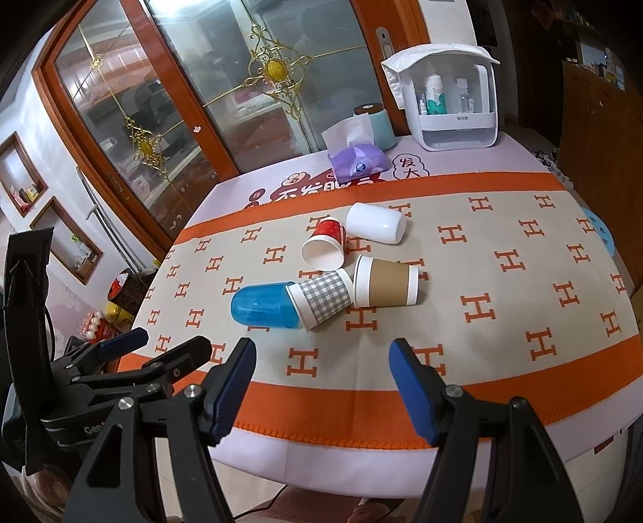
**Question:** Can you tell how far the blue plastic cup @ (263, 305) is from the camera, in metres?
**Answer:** Somewhere near 0.354 metres.

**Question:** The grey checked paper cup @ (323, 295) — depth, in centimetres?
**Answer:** I'd estimate 33.1 centimetres.

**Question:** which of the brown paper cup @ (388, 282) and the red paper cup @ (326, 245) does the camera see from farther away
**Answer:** The red paper cup is the farther one.

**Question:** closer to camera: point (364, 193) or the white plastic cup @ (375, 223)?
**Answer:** The white plastic cup @ (375, 223).

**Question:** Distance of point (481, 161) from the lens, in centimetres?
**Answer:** About 49.1 centimetres.

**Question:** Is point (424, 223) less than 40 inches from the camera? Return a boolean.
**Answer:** True

